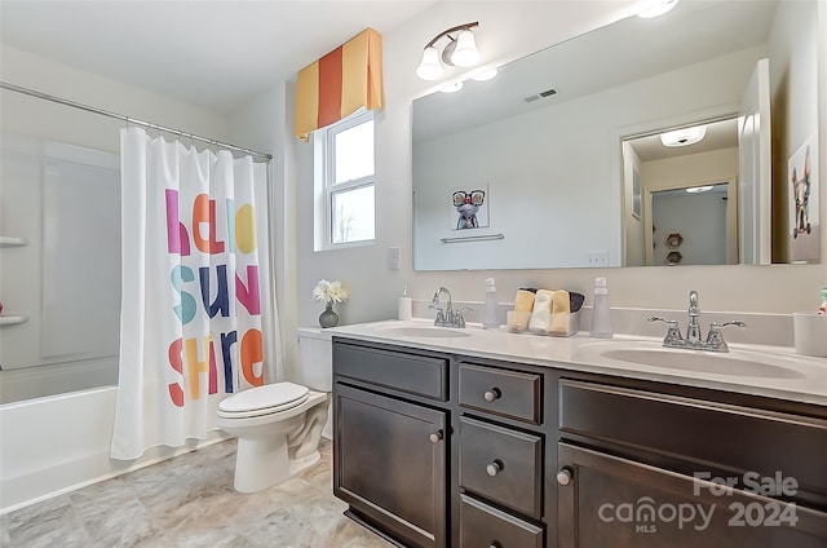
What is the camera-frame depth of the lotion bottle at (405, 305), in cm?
200.4
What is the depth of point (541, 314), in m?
1.423
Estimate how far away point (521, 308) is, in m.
1.497
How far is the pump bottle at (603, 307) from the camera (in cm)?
136.3
